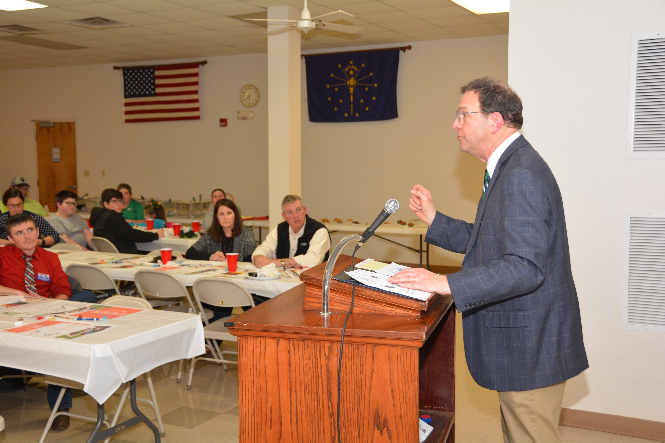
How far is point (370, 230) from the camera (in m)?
1.60
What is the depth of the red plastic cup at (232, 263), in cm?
407.8
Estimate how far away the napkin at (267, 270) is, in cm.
380.5
